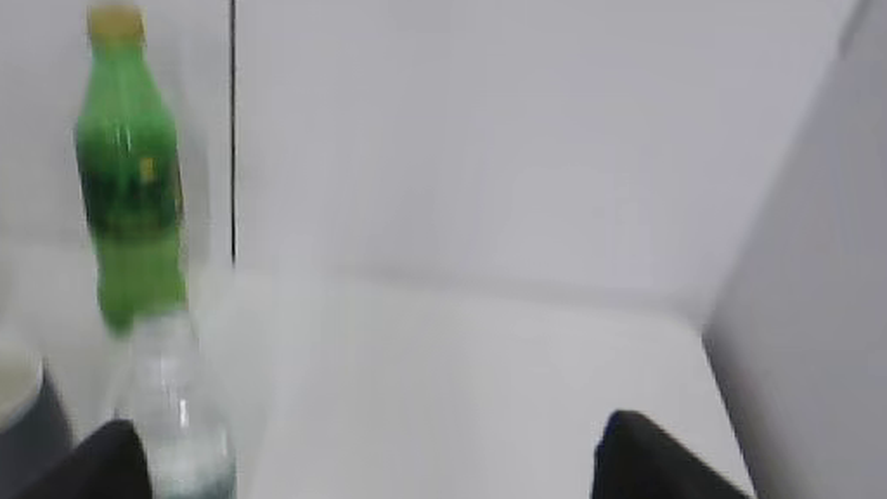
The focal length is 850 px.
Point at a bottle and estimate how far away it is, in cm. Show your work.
Pixel: (127, 142)
Edge pixels: (80, 171), (176, 159)
Size in pixels = √((176 - 80)² + (171 - 159)²) = 97 px
Physical size ≈ 5.5 cm
Depth = focal length × physical size / size in pixels = 850 × 5.5 / 97 = 48.2 cm
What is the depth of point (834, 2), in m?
0.51
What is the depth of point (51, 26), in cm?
54.5
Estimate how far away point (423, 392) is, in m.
0.55
